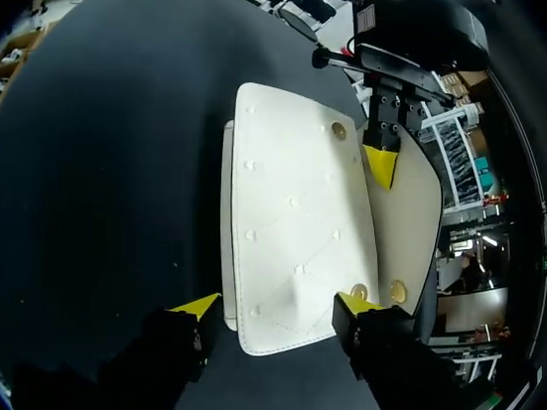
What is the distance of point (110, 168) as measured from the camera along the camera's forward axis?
0.12 metres

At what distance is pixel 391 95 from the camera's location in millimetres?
131

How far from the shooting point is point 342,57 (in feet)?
0.38

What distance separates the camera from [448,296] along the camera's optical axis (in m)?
2.90

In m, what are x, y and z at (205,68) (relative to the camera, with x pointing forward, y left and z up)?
(0.196, 0.078, 0.159)

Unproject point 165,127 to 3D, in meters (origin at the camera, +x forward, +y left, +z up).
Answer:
(0.154, 0.092, 0.067)

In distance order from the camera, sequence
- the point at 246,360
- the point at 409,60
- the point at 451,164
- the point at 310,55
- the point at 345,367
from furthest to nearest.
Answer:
the point at 451,164
the point at 310,55
the point at 345,367
the point at 246,360
the point at 409,60

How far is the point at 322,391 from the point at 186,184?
30.8cm

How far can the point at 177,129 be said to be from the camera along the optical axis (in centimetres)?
16.2

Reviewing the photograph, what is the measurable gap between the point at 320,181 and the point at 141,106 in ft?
0.54

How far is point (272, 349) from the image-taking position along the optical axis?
4.29 inches

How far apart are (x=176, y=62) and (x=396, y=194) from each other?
0.25 m

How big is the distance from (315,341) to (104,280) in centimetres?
15.2

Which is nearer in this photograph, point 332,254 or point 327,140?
point 332,254

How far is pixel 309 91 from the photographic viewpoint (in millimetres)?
342

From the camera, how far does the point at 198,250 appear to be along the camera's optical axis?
0.15 m

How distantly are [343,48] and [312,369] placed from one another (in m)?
3.73

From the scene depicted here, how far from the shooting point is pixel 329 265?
14.5 cm

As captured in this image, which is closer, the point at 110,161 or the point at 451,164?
the point at 110,161

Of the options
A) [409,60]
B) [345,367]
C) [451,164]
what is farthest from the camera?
[451,164]

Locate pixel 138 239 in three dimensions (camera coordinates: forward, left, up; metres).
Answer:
(0.124, 0.095, -0.023)

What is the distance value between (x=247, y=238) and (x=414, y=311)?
0.14 metres
